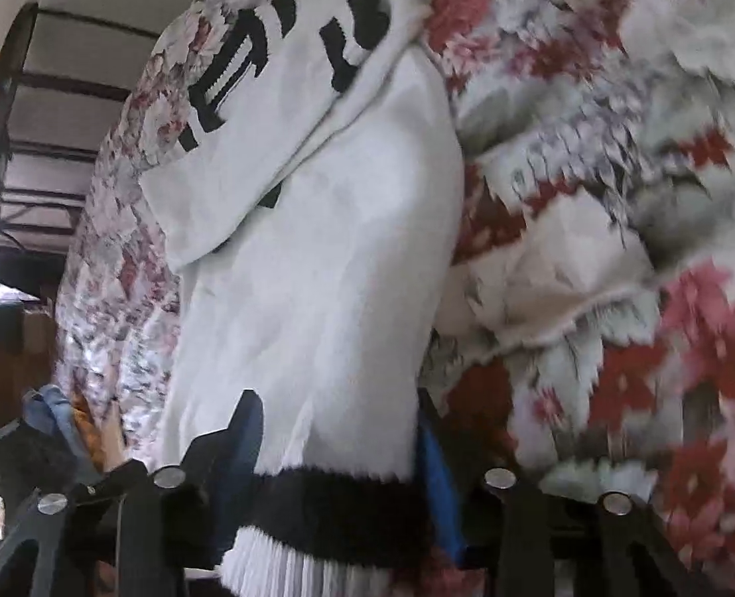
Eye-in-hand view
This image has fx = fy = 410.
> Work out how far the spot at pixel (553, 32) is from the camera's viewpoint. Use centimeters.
The distance from the camera to the spot at pixel (553, 32) is 13.9 centimetres.
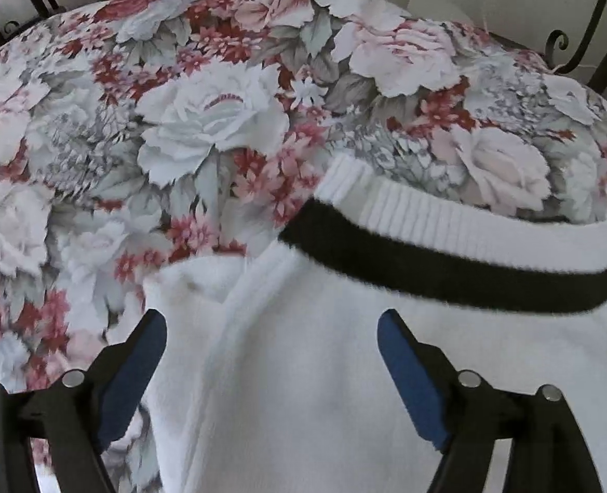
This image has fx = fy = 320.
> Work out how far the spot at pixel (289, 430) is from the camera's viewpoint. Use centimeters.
The distance from the camera to the spot at pixel (289, 430) is 13.6 centimetres.
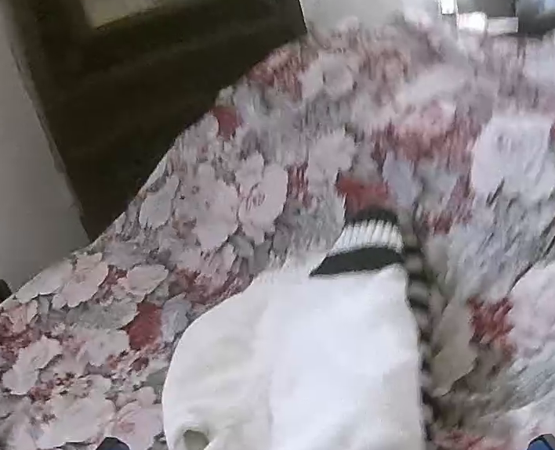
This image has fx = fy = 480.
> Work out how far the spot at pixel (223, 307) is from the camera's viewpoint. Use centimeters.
The distance from the camera to the spot at pixel (223, 307) is 43.6 centimetres.
